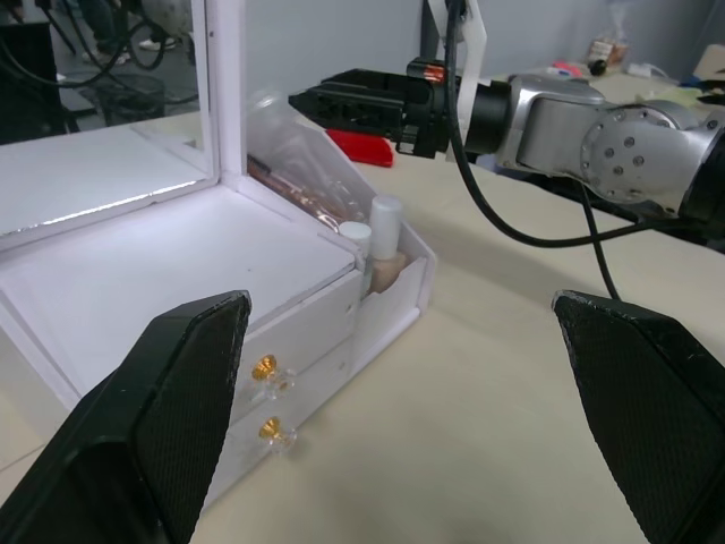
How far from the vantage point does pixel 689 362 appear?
66 millimetres

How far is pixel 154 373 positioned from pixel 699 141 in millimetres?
282

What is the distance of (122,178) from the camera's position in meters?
0.325

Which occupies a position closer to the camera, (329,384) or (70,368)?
(70,368)

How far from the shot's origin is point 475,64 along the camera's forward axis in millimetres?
260

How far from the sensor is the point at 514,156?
29.7 cm

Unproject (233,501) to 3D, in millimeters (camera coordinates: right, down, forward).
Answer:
(-77, 139, 263)

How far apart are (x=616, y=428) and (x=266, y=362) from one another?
6.89 inches

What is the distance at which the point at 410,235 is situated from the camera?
37.0 cm

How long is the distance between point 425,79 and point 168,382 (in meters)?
0.265

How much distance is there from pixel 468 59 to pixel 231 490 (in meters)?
0.295

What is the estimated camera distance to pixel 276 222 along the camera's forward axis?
1.021ft

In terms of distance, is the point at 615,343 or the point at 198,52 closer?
the point at 615,343

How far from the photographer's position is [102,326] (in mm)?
220

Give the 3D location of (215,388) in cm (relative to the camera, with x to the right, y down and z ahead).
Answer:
(-2.7, 2.2, 8.1)

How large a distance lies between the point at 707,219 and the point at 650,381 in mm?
230

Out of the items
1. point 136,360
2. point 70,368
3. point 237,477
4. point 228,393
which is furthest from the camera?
point 237,477

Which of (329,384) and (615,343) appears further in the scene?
(329,384)

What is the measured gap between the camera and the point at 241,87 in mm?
284

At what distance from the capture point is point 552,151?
280 millimetres

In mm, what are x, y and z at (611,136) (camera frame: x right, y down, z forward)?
(144, -77, 254)

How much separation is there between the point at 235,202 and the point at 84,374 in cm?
16.8

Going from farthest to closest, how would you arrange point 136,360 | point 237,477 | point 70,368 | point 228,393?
point 237,477, point 70,368, point 228,393, point 136,360
